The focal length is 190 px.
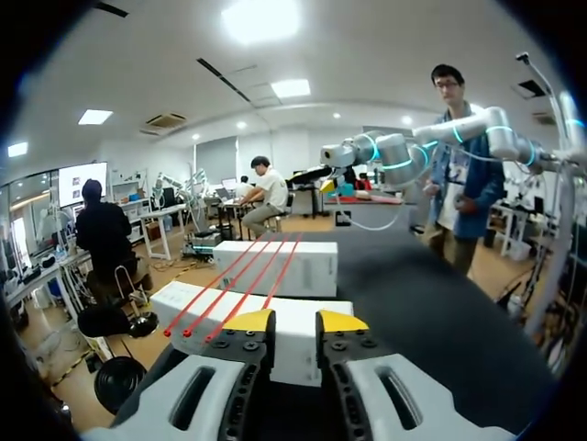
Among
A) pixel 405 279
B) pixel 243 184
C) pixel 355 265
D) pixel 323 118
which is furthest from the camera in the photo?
pixel 243 184

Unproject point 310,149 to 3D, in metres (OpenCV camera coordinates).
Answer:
(0.334, -2.101, 4.946)

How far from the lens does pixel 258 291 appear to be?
427 mm

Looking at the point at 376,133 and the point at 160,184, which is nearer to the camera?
the point at 376,133

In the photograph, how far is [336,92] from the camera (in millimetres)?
2890

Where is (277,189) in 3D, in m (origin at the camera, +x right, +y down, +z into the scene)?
(-0.255, -0.464, 2.368)

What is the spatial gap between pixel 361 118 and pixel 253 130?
2942 millimetres

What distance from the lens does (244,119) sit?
12.790ft

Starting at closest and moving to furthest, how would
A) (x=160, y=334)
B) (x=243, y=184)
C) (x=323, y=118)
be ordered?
(x=160, y=334), (x=323, y=118), (x=243, y=184)

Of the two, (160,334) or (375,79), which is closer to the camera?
(160,334)

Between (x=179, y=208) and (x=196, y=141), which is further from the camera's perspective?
(x=196, y=141)

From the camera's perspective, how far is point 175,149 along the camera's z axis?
475.8 centimetres

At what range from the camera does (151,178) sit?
3.944 meters

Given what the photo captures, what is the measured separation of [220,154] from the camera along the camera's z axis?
5.385 meters

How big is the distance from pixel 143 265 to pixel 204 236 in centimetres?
138.0

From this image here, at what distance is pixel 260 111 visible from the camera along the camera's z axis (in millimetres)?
3444

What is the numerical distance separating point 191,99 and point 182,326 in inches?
142.00

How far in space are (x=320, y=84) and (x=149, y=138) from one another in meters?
4.170

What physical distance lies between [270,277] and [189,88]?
316.0 cm

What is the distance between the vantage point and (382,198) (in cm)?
182.9

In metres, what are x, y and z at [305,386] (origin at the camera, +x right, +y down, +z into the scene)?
(0.010, 0.211, 0.195)

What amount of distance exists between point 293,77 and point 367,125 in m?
3.002

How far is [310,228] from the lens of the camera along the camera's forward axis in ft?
12.858
